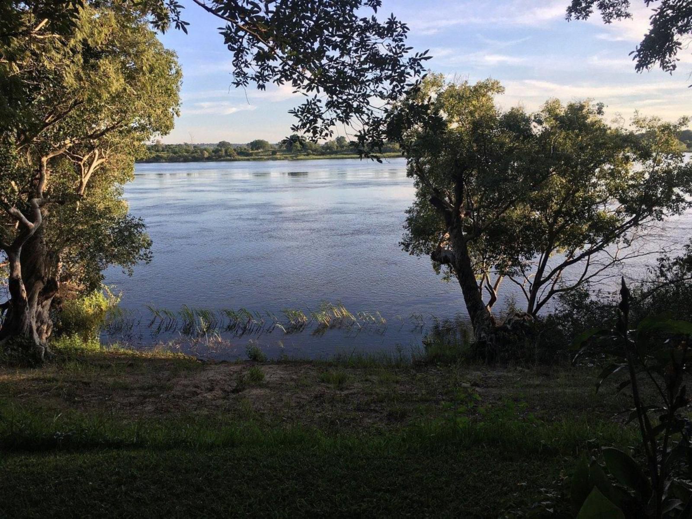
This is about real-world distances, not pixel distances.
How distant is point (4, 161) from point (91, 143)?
10.5 feet

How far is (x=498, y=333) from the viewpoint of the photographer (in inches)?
467

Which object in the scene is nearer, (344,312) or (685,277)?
(685,277)

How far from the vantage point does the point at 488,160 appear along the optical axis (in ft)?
41.0

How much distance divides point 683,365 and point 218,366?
33.7 ft

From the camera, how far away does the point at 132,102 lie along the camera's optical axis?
11.0 metres

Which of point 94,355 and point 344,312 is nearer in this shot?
point 94,355

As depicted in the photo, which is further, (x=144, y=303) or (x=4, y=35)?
(x=144, y=303)

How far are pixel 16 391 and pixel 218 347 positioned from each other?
6.93m

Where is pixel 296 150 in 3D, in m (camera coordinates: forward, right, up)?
(6.22, -0.59, 1.30)

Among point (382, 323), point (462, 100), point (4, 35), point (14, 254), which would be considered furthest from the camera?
point (382, 323)

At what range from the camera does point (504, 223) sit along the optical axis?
1426 centimetres

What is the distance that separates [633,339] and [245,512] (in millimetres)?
2607

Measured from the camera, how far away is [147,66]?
1031 cm

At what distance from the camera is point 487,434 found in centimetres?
479

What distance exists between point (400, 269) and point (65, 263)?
13693 mm

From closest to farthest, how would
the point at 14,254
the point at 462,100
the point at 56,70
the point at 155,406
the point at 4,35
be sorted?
the point at 4,35 → the point at 155,406 → the point at 56,70 → the point at 14,254 → the point at 462,100

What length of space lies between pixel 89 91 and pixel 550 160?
10.0 m

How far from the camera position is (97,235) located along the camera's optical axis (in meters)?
12.2

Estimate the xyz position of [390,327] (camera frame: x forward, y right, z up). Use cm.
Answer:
(1667, 144, -217)

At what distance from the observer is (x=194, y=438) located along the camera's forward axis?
5.03 m

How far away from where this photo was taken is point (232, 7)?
4.61 metres

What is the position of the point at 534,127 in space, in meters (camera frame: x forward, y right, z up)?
(13.12, 4.77, 3.33)
